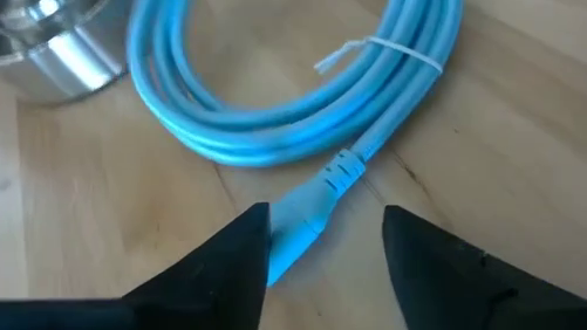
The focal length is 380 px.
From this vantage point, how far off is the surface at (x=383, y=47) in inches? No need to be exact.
about 5 inches
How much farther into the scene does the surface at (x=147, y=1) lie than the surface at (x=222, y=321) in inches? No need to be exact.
about 4 inches
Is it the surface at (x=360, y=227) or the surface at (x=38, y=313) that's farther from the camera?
the surface at (x=360, y=227)
